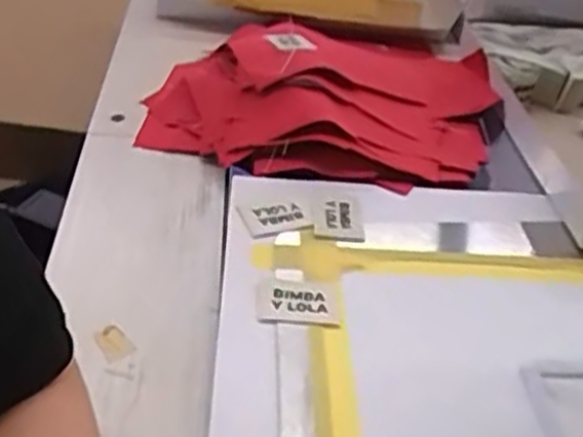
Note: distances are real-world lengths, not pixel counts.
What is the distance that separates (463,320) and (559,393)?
6.8 cm

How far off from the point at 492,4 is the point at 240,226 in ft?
1.228

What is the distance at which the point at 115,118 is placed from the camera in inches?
25.37

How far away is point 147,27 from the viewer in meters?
0.784

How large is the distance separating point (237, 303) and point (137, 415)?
9.0cm

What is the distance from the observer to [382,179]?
0.580 m

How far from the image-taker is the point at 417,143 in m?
0.616

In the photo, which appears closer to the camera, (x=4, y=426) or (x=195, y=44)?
(x=4, y=426)

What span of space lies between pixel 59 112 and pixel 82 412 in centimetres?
94.2

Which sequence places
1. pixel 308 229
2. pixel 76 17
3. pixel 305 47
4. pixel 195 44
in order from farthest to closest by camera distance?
1. pixel 76 17
2. pixel 195 44
3. pixel 305 47
4. pixel 308 229

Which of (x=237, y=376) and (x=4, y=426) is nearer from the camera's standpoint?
(x=4, y=426)

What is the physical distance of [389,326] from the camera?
1.569ft

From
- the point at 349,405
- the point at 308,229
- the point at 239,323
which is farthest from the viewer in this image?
the point at 308,229

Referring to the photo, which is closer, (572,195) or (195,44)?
(572,195)

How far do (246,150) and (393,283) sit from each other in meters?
0.160

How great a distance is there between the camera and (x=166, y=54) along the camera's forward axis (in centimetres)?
74.0

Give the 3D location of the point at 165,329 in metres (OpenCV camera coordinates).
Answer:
(-0.075, 0.066, 0.467)

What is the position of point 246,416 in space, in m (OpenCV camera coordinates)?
(-0.024, 0.105, 0.414)

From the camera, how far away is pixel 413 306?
0.483 m

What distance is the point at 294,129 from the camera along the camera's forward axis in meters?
0.577

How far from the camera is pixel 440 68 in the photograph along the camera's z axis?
77.1 centimetres

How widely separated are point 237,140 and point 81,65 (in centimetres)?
67.1

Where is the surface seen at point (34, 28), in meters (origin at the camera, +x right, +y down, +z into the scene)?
(-0.388, -0.287, 1.179)
